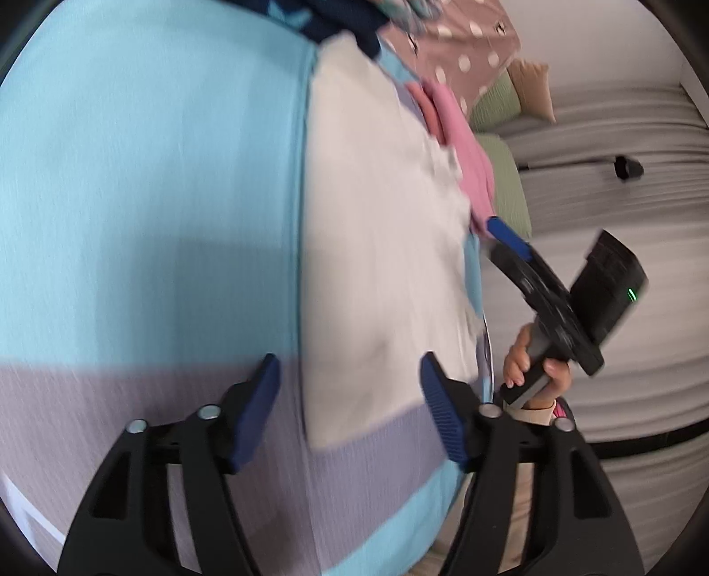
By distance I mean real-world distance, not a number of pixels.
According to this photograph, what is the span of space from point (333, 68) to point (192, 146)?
160 millimetres

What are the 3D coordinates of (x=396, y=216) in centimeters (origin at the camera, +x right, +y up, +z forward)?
(4.0, 6.1, 22.7)

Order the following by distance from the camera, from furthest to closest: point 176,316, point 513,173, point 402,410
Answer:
1. point 513,173
2. point 402,410
3. point 176,316

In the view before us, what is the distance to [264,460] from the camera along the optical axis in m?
0.117

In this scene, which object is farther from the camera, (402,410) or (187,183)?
(402,410)

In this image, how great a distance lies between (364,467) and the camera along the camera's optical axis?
175mm

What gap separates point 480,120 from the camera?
1090 mm

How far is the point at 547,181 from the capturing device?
1.079m

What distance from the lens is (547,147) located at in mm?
1065

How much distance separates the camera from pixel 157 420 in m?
0.082

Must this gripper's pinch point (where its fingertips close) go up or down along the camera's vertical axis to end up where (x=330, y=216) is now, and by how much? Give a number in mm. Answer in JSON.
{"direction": "up", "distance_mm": 79}

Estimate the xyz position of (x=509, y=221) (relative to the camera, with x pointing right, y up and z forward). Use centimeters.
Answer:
(70.1, 29.0, 103.3)

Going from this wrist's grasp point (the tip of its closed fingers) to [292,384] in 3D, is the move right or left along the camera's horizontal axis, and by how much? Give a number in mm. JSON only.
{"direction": "left", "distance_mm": 32}

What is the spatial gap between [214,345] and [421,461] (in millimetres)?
250

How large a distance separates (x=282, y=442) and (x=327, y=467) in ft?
0.143

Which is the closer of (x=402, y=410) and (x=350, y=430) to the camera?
(x=350, y=430)

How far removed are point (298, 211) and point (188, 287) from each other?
8.1 centimetres

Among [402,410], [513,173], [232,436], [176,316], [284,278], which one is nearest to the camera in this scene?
[232,436]

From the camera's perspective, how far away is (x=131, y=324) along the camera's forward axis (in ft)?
0.273

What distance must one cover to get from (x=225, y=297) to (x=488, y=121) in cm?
153.7

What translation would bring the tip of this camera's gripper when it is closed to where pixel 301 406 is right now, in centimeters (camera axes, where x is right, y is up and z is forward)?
(-2.8, -3.3, 1.2)

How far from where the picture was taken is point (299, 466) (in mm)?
133

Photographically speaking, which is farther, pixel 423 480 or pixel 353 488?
pixel 423 480

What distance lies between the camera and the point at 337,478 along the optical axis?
0.504 ft

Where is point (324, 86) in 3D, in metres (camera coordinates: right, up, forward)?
(-0.021, 0.164, 0.178)

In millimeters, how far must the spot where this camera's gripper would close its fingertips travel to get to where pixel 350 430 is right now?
73

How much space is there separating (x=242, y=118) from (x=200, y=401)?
154mm
